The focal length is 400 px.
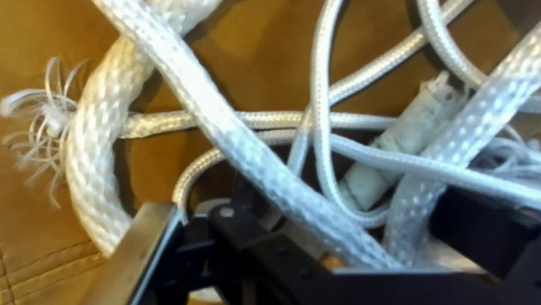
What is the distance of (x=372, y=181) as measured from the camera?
0.15 meters

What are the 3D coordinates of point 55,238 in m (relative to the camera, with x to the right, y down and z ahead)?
(-0.089, 0.035, 0.167)

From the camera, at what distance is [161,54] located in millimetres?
137

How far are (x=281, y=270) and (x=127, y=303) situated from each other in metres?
0.03

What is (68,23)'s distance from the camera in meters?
0.15

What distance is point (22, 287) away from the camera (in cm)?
16.5

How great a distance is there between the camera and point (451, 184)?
0.14m

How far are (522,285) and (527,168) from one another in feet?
0.24

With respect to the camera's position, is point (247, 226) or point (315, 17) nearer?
point (247, 226)

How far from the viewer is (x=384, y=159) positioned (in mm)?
142

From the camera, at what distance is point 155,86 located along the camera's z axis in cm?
15.8

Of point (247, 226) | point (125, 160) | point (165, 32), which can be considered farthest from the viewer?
point (125, 160)

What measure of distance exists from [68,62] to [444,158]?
14.4 centimetres

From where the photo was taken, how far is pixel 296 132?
0.501 ft

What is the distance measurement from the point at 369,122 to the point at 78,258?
0.13 meters

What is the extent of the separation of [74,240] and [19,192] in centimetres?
2.9

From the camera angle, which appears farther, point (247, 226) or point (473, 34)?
point (473, 34)

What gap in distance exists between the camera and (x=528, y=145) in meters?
0.15

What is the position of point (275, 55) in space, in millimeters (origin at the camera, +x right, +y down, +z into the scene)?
(2, -38, 153)

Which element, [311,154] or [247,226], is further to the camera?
[311,154]

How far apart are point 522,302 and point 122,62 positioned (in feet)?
0.45

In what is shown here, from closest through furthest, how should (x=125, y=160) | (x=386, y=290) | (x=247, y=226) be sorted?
(x=386, y=290) < (x=247, y=226) < (x=125, y=160)

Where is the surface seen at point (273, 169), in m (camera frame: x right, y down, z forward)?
(0.001, 0.006, 0.138)
